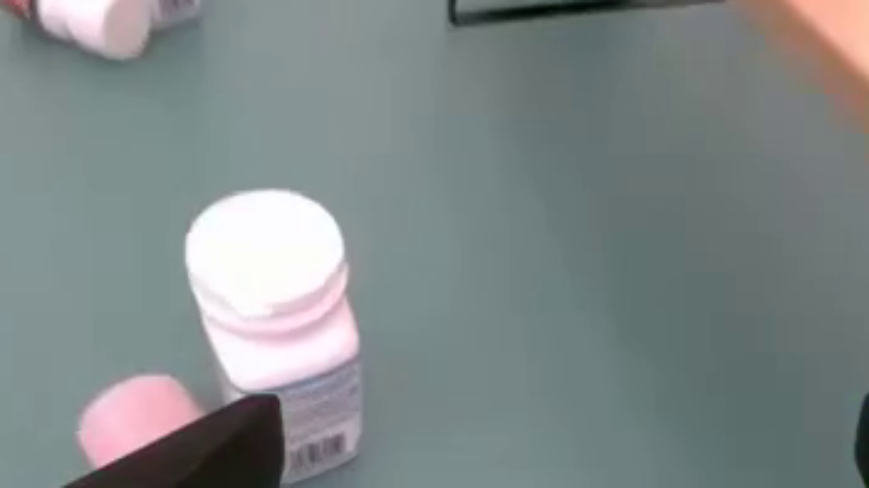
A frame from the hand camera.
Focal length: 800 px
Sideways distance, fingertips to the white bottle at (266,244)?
Left 2.7 in

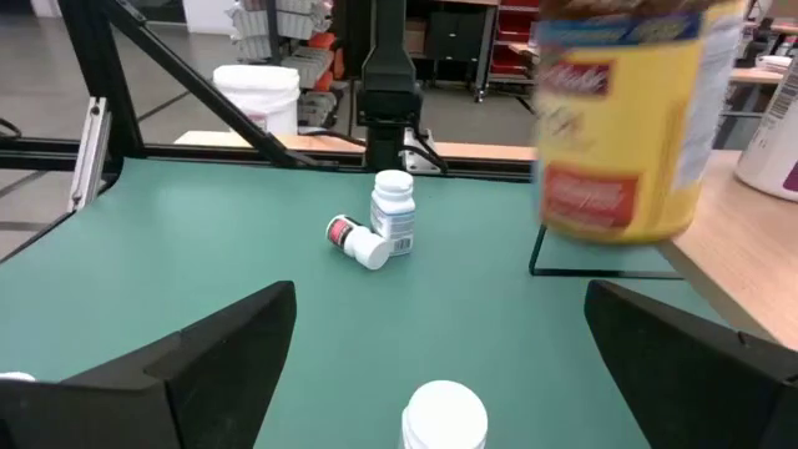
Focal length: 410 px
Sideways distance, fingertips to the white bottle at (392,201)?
Left 0.8 in

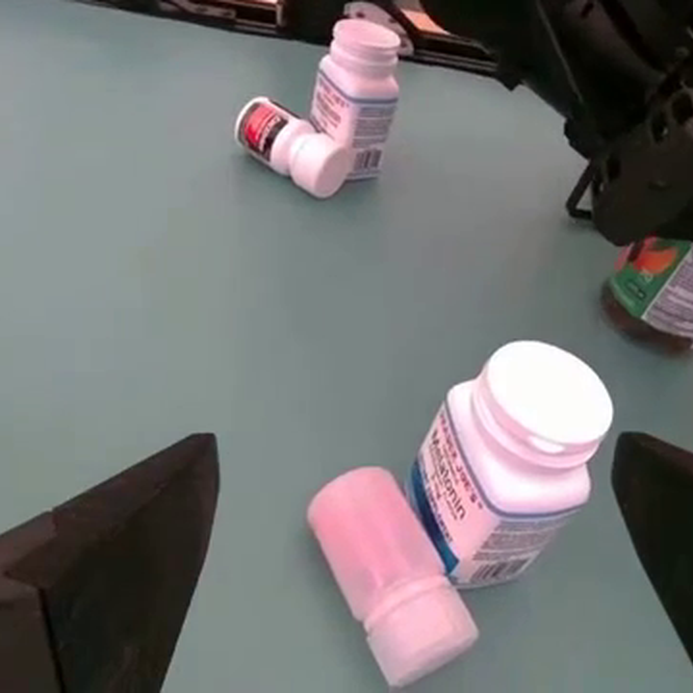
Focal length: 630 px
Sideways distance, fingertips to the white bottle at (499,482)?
Right 1.2 in

